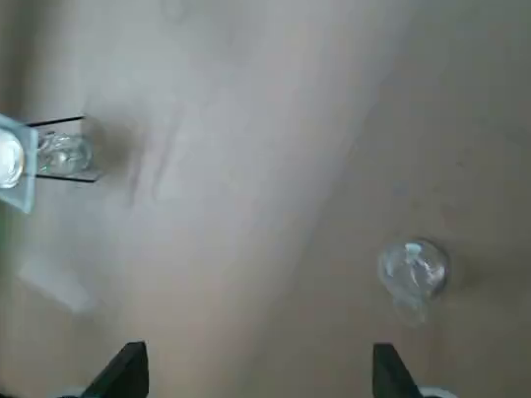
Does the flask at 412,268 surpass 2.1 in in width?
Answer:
Yes.
